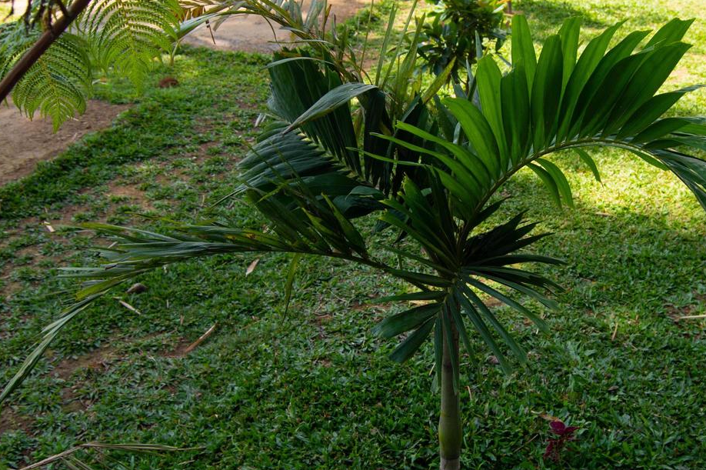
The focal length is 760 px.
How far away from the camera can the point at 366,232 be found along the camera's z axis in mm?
3859

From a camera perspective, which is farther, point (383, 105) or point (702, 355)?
point (702, 355)

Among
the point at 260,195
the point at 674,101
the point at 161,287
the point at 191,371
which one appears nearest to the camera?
the point at 674,101

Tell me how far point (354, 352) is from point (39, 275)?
159cm

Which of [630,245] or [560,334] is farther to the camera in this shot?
[630,245]

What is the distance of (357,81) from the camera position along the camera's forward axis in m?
1.82

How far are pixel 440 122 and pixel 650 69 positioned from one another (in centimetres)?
51

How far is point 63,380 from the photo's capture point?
297cm

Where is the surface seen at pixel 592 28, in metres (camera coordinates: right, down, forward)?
(2.31, -1.99, 7.14)

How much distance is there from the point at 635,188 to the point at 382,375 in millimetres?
2229

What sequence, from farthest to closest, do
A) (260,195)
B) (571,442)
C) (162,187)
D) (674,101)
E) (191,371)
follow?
1. (162,187)
2. (191,371)
3. (571,442)
4. (260,195)
5. (674,101)

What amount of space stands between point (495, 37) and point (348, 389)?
2.40 metres

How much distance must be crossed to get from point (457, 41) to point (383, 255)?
1.25 metres

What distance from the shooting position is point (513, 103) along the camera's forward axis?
1473 millimetres

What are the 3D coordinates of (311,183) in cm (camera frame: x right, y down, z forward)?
(-10, -12, 183)

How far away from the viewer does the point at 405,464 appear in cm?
243

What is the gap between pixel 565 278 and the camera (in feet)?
11.2

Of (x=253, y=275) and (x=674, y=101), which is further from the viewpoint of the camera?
(x=253, y=275)

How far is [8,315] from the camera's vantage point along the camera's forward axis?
3.36 m

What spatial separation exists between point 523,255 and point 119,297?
2.26 m

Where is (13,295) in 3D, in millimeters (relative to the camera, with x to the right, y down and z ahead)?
(-1487, 265, 3490)

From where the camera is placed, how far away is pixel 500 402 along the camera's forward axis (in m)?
2.66

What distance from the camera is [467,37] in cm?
399
